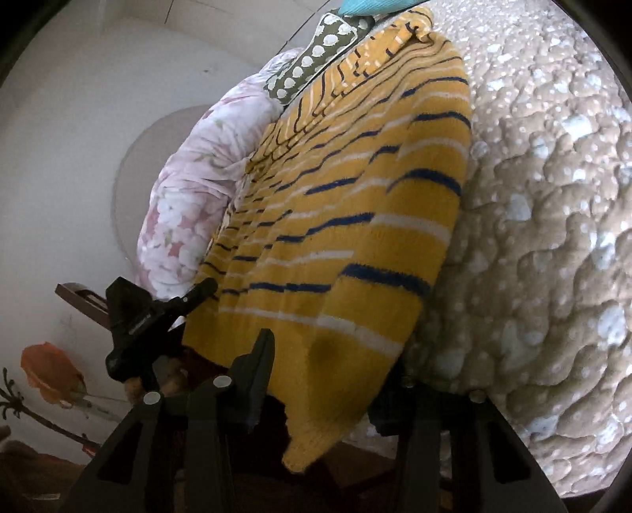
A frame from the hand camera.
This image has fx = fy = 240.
Operator: How much distance separates the camera from the spot at pixel (200, 326) (metres)? No need to be exact.
Robot: 0.25
Operator: How much more remote from the camera is the spot at pixel (219, 96) than the spot at pixel (151, 184) (metres)? No need to be exact.
Robot: 0.28
Operator: Distance of the spot at pixel (400, 72) from the lens (metres)? No need to be exact.
Robot: 0.14
Operator: What's the depth to the spot at pixel (221, 188) (metres)? No need to be exact.
Robot: 0.68
Operator: Estimate the distance between the camera and the spot at pixel (249, 358). (Unit: metres) No need to be exact.
Robot: 0.09
